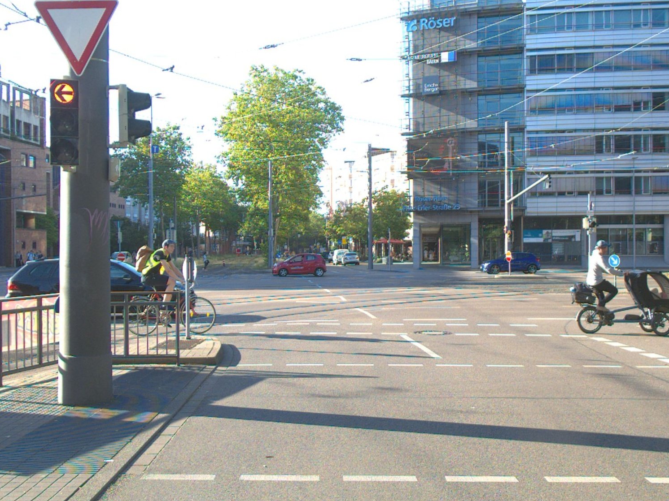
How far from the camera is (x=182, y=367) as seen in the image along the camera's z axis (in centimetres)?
978

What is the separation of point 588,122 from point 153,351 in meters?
55.6

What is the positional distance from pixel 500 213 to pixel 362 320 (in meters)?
47.8

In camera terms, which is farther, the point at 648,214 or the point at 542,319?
the point at 648,214

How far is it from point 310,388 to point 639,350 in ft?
21.0

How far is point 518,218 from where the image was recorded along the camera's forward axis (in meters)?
64.4

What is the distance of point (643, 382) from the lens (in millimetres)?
8801

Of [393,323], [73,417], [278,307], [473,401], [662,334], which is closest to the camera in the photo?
[73,417]

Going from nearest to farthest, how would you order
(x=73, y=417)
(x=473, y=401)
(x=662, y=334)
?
1. (x=73, y=417)
2. (x=473, y=401)
3. (x=662, y=334)

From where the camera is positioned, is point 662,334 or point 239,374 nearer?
point 239,374

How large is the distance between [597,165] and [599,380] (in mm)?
54269

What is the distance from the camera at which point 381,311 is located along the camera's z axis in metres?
19.0

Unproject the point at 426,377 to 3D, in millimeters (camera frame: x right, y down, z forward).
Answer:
(1145, 1511, 8986)

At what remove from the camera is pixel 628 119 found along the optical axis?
2325 inches

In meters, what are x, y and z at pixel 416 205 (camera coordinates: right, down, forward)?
(7.33, -3.89, 64.82)

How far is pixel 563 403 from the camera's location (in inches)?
298

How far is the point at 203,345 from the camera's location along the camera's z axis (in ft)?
36.7

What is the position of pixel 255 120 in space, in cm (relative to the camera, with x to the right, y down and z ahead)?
(-734, -1149, 6738)

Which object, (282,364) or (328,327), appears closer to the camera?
(282,364)

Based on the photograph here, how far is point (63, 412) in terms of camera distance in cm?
707

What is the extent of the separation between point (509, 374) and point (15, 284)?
12.7 m

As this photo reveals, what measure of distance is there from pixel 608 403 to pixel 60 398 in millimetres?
5714

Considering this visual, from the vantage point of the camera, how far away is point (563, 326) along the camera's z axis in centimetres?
1534
